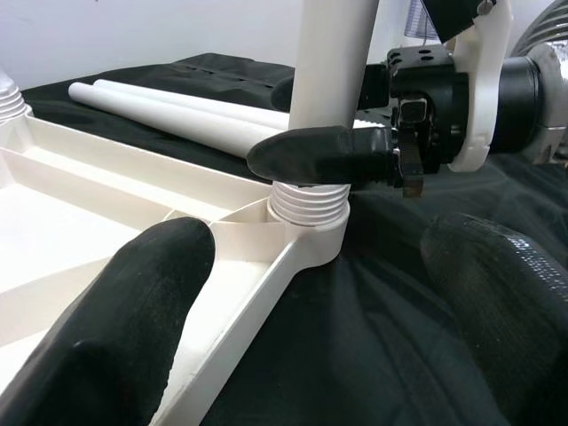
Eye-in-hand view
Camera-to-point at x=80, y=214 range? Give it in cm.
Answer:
23.5
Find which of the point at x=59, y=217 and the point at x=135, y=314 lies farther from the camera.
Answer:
point at x=59, y=217
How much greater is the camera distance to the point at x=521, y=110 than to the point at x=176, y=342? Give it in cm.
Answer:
8.3
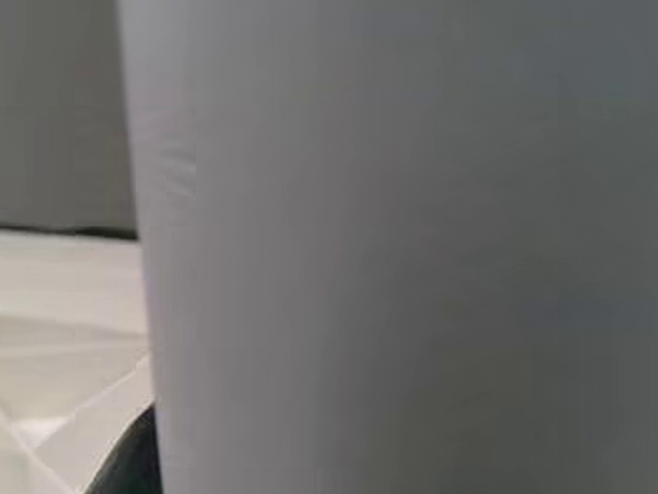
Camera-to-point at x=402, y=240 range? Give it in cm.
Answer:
4.7
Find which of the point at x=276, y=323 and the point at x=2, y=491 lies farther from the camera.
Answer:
point at x=2, y=491
